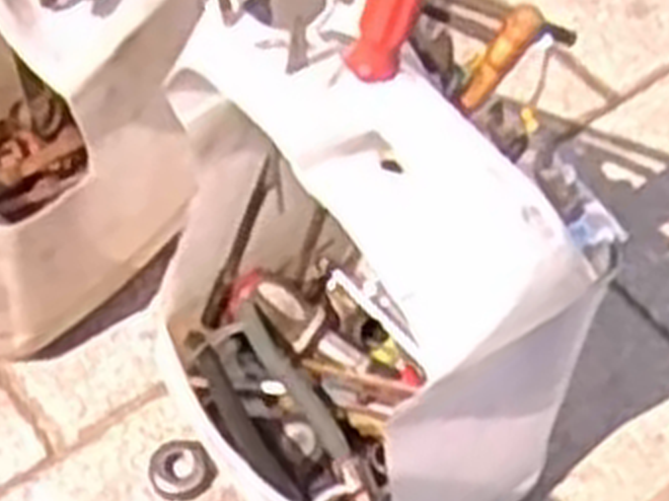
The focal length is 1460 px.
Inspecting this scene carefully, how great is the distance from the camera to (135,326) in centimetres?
98.2

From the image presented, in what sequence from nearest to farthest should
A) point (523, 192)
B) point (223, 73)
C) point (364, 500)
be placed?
1. point (523, 192)
2. point (223, 73)
3. point (364, 500)

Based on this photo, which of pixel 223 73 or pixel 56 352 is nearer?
pixel 223 73

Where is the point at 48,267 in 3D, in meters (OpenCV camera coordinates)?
(-0.175, 0.010, 0.886)

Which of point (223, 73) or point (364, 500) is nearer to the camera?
point (223, 73)

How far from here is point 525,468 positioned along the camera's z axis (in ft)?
2.873

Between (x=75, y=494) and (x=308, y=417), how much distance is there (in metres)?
0.155

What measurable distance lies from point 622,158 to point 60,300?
426 millimetres

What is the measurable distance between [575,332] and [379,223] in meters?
0.137

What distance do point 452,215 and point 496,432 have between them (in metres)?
0.189

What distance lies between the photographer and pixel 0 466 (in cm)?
92.8

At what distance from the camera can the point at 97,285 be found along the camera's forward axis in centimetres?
94.9

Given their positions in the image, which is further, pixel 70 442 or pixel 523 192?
pixel 70 442

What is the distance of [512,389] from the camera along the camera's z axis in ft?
2.601

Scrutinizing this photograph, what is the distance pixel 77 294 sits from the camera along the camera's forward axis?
0.939m

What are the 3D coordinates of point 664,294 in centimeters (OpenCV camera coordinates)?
(22.2, 3.0, 102.4)

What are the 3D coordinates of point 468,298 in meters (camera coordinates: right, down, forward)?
(0.060, 0.022, 0.667)

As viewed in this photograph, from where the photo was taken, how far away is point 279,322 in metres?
0.945

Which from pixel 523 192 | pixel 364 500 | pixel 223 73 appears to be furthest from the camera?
pixel 364 500

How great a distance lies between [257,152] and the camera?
2.785 feet

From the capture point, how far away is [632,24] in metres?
1.158

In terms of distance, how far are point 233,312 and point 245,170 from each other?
131mm

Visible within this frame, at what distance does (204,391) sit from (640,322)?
0.981 ft
